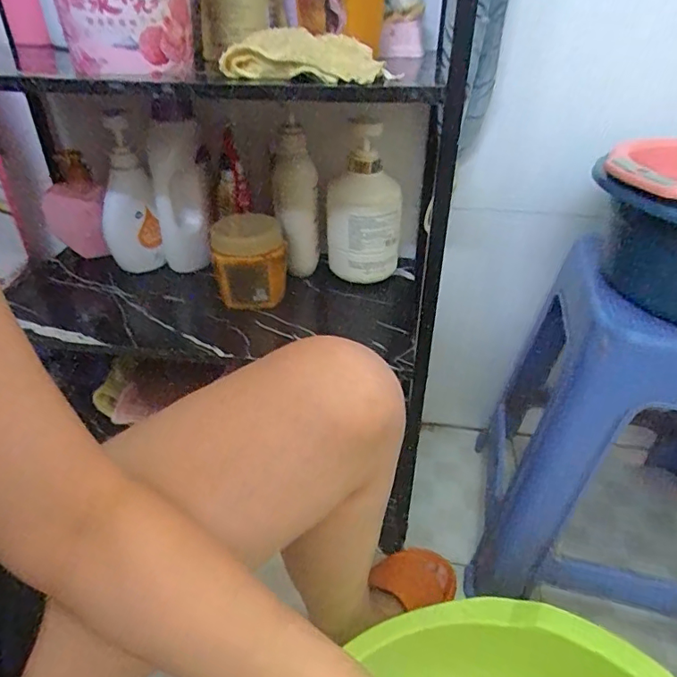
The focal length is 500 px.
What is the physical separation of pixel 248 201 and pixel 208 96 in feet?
0.45

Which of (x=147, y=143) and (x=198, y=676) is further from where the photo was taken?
(x=147, y=143)

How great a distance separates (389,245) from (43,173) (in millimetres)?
556

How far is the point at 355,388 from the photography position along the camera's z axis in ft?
1.14

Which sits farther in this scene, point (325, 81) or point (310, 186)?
point (310, 186)

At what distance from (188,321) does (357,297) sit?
0.24 metres

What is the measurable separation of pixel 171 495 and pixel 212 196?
482mm

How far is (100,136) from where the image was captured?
660 mm

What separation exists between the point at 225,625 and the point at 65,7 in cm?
49.9

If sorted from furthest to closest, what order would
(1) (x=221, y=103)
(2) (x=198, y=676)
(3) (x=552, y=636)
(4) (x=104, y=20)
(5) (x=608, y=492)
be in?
1. (5) (x=608, y=492)
2. (1) (x=221, y=103)
3. (3) (x=552, y=636)
4. (4) (x=104, y=20)
5. (2) (x=198, y=676)

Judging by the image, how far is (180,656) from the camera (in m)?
0.28

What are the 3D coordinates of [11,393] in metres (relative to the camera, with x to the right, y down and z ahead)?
(-0.165, 0.028, 0.251)

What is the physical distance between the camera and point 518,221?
0.77 meters

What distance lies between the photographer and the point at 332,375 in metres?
0.35

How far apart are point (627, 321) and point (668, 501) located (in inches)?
21.61

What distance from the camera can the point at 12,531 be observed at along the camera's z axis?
0.911 ft

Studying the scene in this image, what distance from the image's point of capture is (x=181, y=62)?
47.8cm

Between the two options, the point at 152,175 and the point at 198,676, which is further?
the point at 152,175

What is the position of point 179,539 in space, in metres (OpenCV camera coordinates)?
(-0.097, 0.123, 0.305)

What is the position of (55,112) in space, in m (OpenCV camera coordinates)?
(-0.393, -0.315, 0.692)

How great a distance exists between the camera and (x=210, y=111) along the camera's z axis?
62.7cm

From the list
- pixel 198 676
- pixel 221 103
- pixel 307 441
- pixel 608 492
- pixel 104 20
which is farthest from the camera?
pixel 608 492

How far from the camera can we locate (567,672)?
48.2 cm
